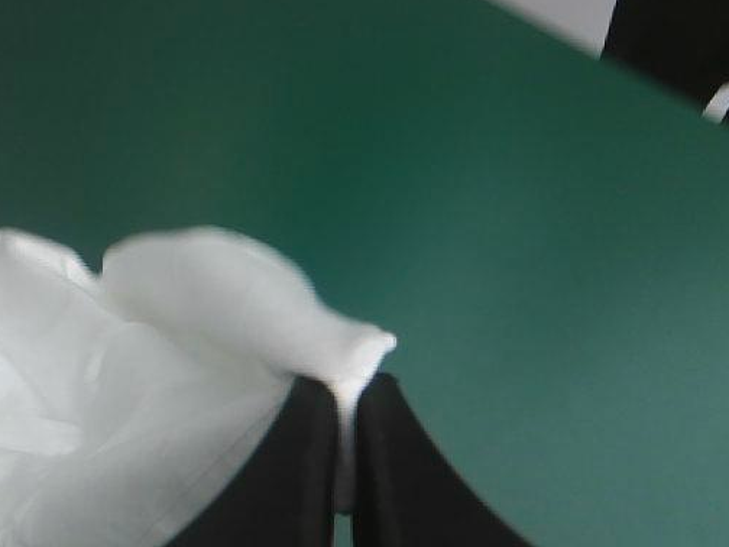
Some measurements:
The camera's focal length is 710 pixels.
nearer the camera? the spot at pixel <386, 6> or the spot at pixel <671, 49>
The spot at pixel <386, 6>.

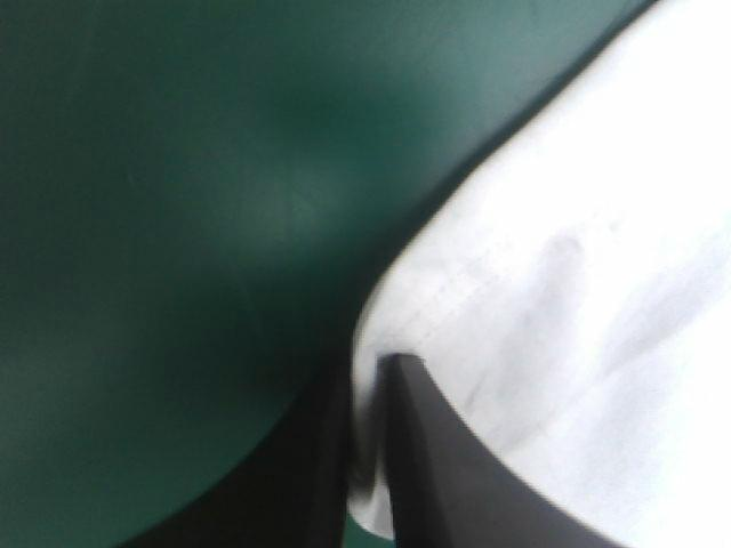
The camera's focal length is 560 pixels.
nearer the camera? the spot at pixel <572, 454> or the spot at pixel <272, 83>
The spot at pixel <272, 83>.

